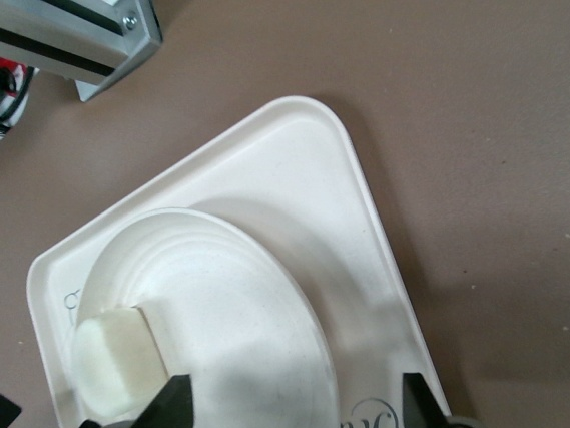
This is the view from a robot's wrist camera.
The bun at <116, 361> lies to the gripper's left.
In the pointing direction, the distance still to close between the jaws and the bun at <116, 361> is 6 cm.
